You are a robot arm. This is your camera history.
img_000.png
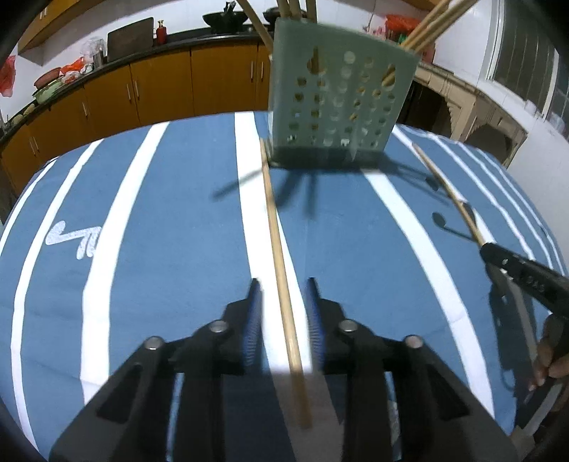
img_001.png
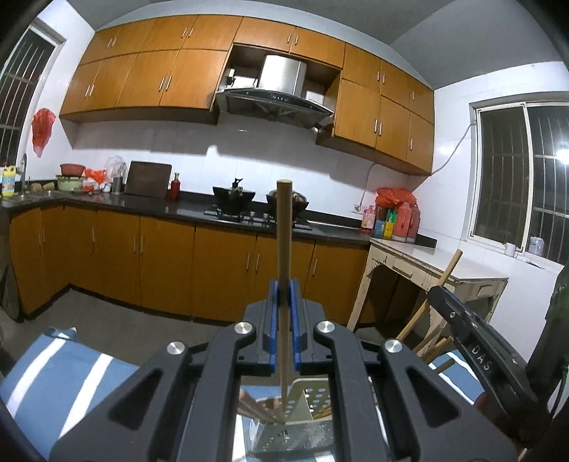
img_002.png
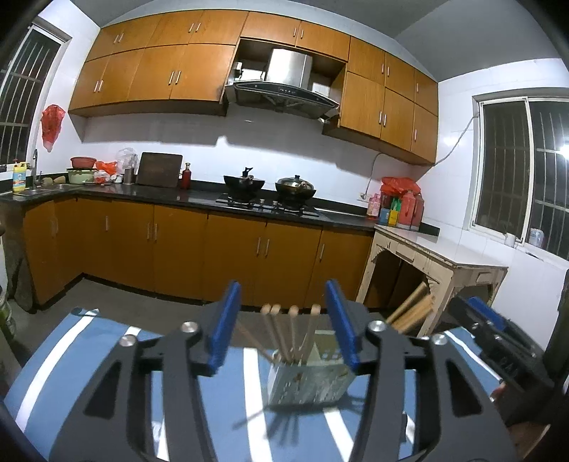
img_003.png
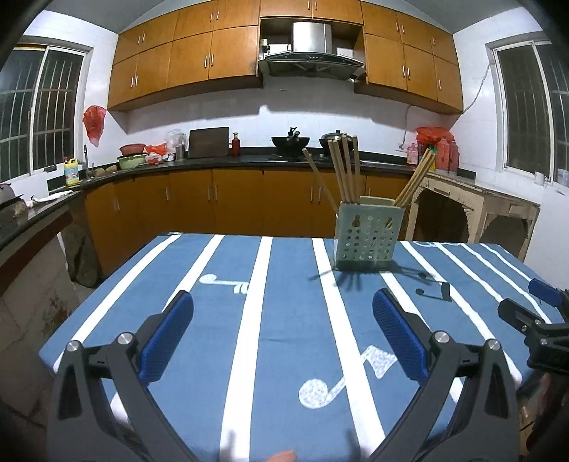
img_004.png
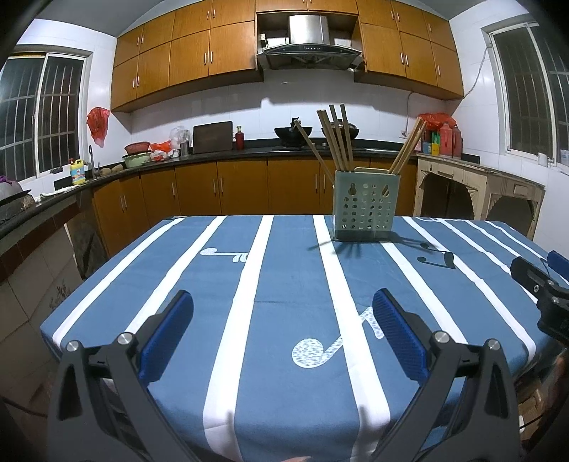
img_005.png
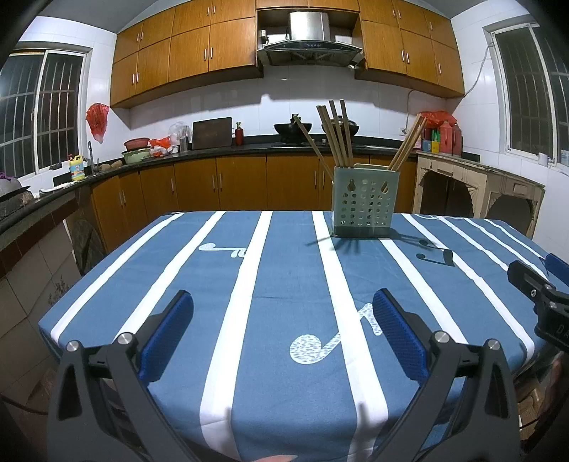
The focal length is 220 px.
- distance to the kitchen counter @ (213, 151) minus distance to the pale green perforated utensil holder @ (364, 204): 117.6cm
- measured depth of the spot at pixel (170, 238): 44.3cm
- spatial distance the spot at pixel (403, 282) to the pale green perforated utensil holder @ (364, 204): 17.9cm
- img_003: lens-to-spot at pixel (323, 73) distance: 158.8cm
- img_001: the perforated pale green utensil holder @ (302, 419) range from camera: 19.5cm
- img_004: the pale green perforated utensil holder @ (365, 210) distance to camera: 41.3cm
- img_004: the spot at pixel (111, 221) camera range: 125.8cm
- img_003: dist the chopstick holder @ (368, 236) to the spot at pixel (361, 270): 7.8cm
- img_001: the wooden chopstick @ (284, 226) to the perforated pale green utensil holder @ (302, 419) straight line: 25.6cm
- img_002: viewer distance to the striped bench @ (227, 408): 26.1cm
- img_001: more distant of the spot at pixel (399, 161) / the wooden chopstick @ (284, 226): the spot at pixel (399, 161)
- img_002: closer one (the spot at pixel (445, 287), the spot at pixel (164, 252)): the spot at pixel (445, 287)
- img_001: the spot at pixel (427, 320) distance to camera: 159.6cm
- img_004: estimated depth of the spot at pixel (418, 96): 167.6cm
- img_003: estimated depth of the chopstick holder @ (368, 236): 40.8cm
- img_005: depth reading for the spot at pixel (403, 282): 29.1cm
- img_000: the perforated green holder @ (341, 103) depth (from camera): 16.5cm
